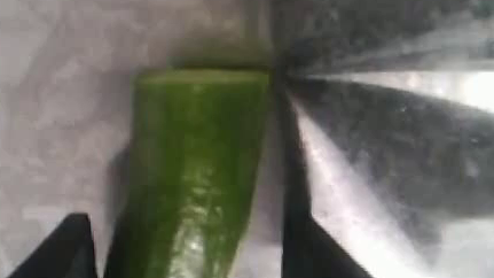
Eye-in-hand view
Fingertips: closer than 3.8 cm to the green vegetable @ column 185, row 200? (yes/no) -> Yes.
